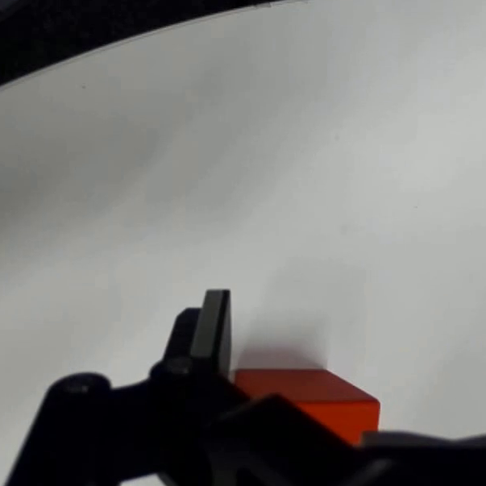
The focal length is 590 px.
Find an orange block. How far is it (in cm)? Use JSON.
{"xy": [324, 396], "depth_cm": 25.3}
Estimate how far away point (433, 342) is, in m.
0.32
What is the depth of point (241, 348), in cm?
27.4
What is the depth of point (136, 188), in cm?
25.0
